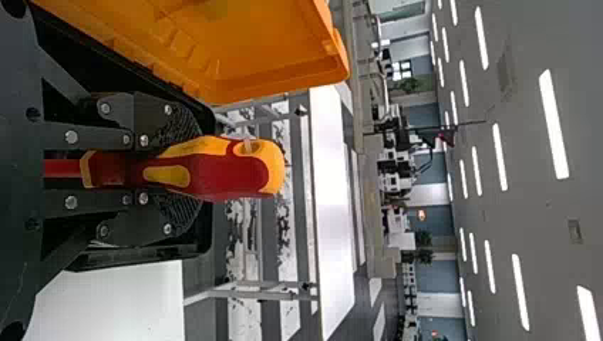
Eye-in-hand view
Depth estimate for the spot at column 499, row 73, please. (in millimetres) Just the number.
5292
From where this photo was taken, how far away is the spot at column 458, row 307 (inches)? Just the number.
472.4
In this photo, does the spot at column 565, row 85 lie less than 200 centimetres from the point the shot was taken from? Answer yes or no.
no
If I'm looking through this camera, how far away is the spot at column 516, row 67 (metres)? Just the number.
4.534
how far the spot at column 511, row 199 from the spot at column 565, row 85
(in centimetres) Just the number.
274.9
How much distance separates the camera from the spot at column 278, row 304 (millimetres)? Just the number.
2471
